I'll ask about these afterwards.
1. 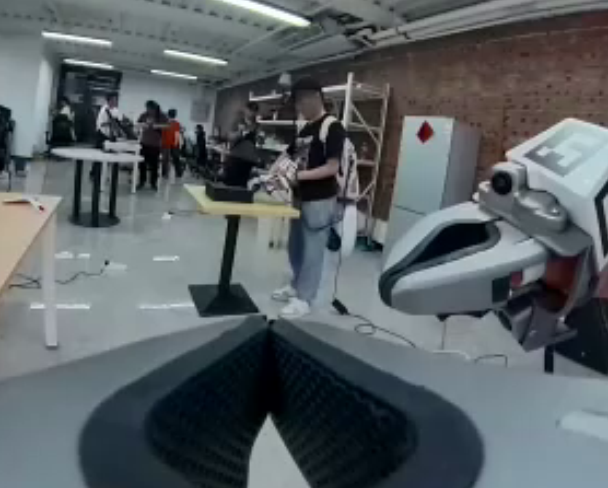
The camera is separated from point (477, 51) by 2.7 metres.
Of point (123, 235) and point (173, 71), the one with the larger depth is point (173, 71).
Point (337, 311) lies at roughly 2.4 metres from the camera.
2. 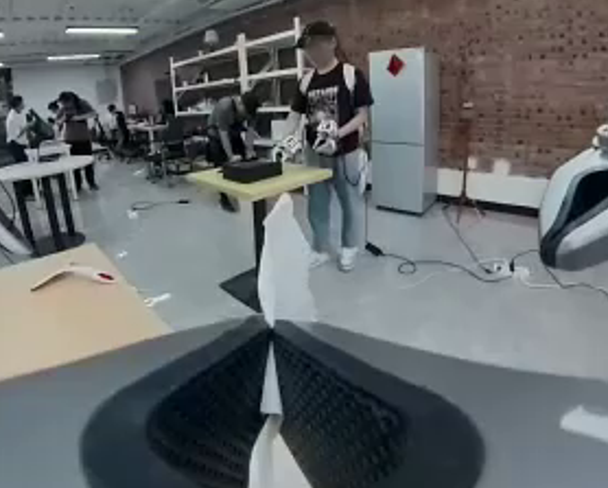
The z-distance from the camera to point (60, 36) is 3.7 metres.
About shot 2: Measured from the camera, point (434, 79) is 2.7 metres away.
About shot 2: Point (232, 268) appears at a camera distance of 2.3 metres.
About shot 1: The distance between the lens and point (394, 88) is 3.6 metres.
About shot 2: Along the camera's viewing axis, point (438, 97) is 2.9 metres out.
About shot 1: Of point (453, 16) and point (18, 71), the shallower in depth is point (453, 16).
